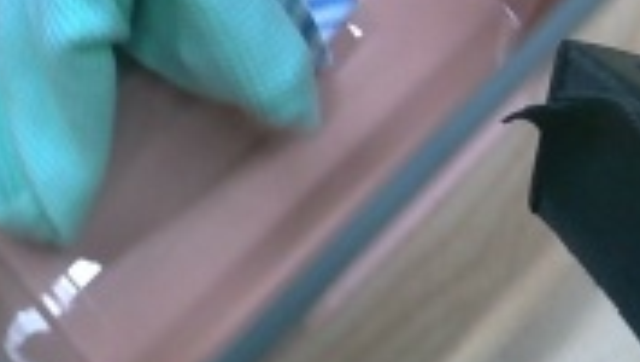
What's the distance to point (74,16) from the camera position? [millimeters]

196 millimeters.

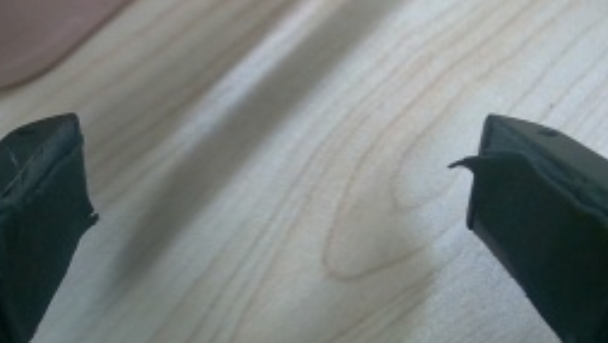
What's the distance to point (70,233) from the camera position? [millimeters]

86 millimeters.

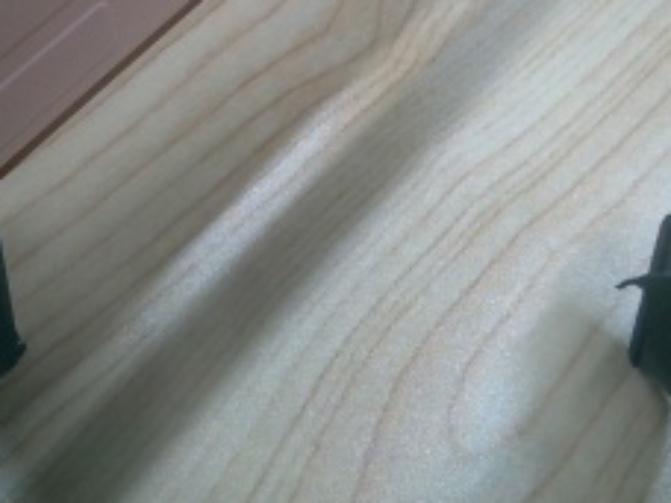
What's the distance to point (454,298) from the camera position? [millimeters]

102 millimeters.

